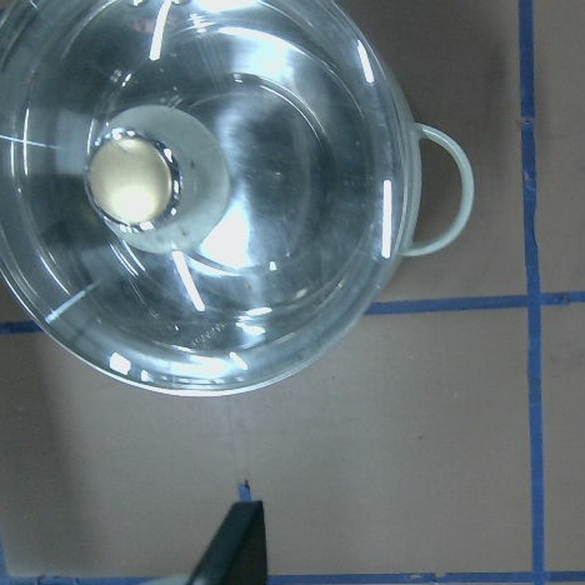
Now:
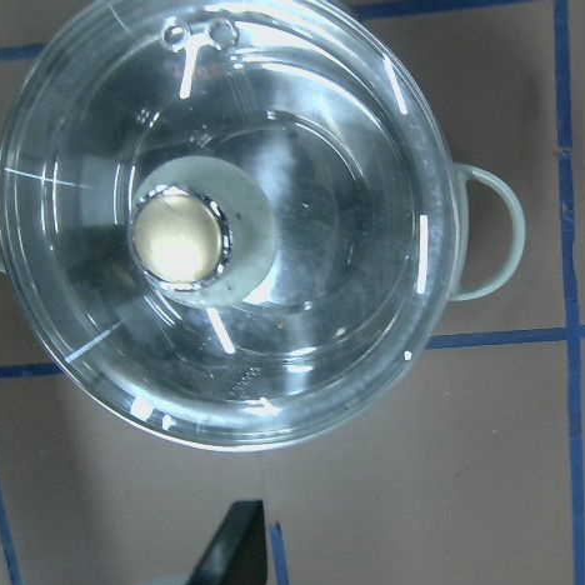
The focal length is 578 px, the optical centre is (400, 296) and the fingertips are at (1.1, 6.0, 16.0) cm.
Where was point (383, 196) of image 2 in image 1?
[344, 158]
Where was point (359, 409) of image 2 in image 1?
[313, 357]
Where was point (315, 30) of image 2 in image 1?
out of view
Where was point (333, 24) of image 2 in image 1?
out of view
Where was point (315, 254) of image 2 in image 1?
[281, 216]
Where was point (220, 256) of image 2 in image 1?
[170, 199]
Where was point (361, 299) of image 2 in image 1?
[324, 259]
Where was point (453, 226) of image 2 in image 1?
[402, 181]
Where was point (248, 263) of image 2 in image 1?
[201, 209]
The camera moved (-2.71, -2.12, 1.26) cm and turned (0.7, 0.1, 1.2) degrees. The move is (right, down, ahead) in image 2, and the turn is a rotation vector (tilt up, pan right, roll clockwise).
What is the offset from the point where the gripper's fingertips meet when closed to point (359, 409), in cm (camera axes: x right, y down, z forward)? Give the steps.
Same point in image 1: (313, 357)
Lens distortion: small
Without the rotation = (313, 357) rotated by (-0.7, -0.1, -1.2) degrees = (313, 366)
Disparity in x = 313 - 359 = -46 px
Pixels from centre = 313 - 400 = -87 px
Depth = (focal length × move right - pixels from centre × move ahead) / disparity = (578 × (-2.71) - (-87) × 1.26) / (-46) = (-1566.38 - (-109.62)) / (-46) = -1456.76 / (-46) = 31.7 cm
Right of the camera = (x - centre x) × depth / focal length = (359 - 400) × 31.7 / 578 = -2.2 cm
Down from the camera = (y - centre y) × depth / focal length = (409 - 296) × 31.7 / 578 = 6.2 cm
From the fingertips = (right, down, depth) - fingertips = (-2.2, 6.2, 31.7) - (1.1, 6.0, 16.0) = (-3.3, 0.2, 15.7) cm
If I closed now, would that point be between the fingertips? no
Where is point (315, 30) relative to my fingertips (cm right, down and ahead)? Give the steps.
Same point in image 1: out of view, so can't triangulate
Depth ≈ 28.5 cm
Right of the camera = (x - centre x) × depth / focal length = (315 - 400) × 28.5 / 578 = -4.2 cm
Down from the camera = (y - centre y) × depth / focal length = (30 - 296) × 28.5 / 578 = -13.1 cm
From the fingertips = (right, down, depth) - fingertips = (-4.2, -13.1, 28.5) - (1.1, 6.0, 16.0) = (-5.3, -19.1, 12.5) cm
If I closed now, would that point be between the fingertips? no
